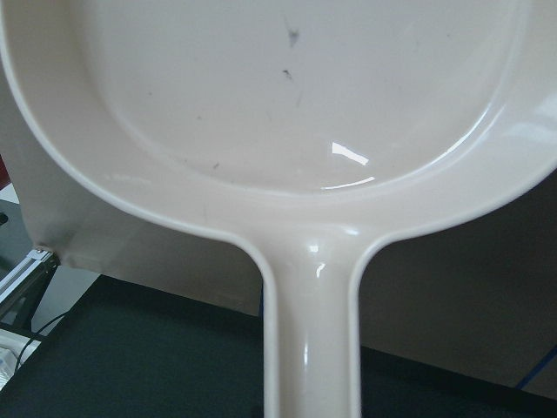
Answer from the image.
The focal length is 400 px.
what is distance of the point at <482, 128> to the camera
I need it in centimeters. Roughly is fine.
16
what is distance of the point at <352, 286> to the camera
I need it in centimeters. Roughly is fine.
12
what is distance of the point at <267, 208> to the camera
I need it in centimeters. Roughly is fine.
16
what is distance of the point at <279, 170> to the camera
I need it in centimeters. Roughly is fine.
17
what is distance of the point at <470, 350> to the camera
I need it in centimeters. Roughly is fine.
56
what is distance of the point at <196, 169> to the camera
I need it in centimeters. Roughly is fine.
17
